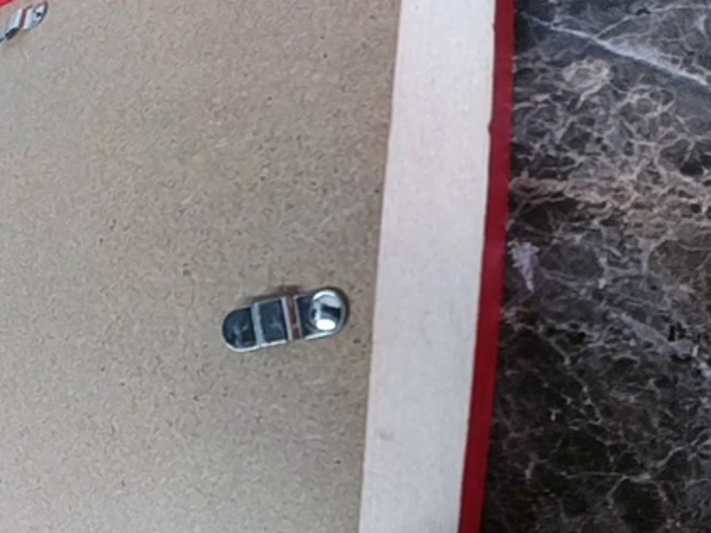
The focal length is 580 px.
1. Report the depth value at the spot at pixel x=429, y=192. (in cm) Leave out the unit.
8.8
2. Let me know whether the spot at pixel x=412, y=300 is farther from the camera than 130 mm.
no
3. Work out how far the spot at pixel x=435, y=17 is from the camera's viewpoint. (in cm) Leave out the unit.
9.3
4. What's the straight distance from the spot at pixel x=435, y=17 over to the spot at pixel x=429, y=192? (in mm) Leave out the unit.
32
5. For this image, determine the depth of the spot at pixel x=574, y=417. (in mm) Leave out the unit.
92
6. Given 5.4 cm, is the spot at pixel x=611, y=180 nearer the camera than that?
no
